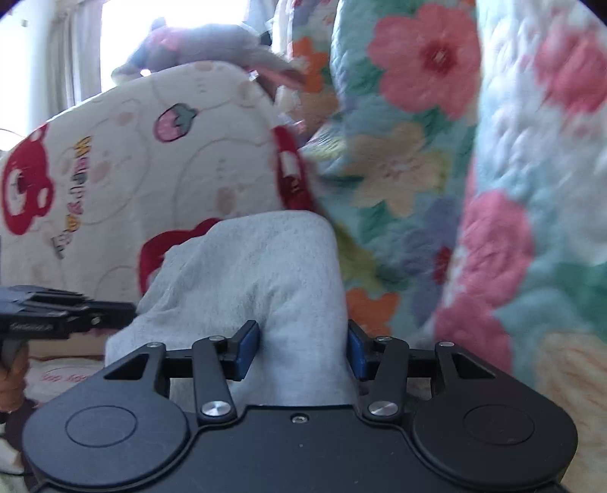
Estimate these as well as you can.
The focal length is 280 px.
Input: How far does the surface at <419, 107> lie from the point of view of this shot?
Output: Around 27.1 centimeters.
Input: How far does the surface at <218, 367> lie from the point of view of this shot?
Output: Around 7.6 centimeters.
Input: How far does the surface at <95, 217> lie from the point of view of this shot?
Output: Around 36.1 centimeters.
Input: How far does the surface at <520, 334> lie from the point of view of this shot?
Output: Around 11.2 centimeters.
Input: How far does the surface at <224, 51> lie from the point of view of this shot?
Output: Around 45.8 centimeters.
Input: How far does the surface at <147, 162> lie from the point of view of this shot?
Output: Around 34.9 centimeters.
